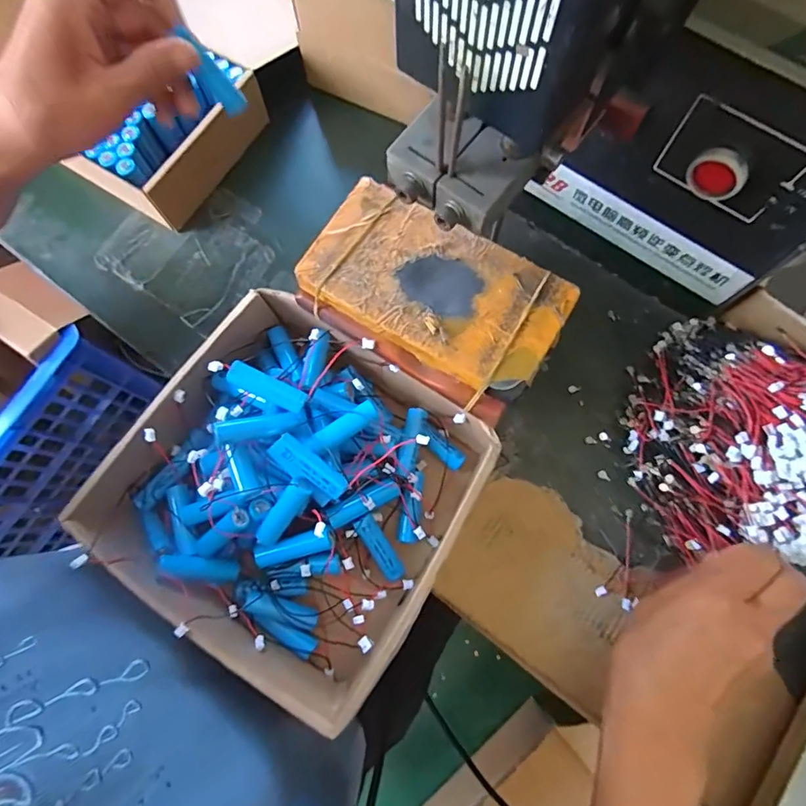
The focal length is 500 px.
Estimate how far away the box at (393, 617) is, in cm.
32.4
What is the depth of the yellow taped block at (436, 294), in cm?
30.3
